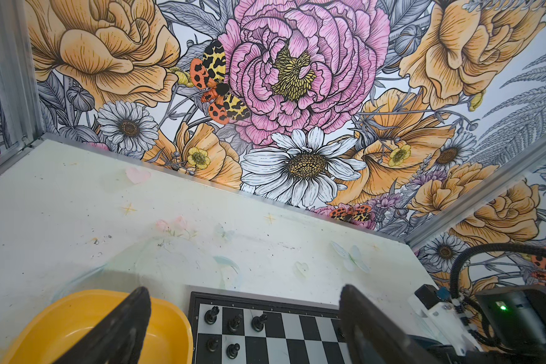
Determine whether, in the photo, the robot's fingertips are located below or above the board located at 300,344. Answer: above
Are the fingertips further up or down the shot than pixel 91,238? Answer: down
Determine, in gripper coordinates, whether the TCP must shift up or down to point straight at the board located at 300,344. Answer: down
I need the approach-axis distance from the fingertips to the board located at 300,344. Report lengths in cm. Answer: around 12.9 cm
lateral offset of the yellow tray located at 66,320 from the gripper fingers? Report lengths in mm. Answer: 202 mm left
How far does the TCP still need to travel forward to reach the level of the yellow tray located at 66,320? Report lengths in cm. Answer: around 8.6 cm
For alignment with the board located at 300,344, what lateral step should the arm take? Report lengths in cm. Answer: 9.0 cm right
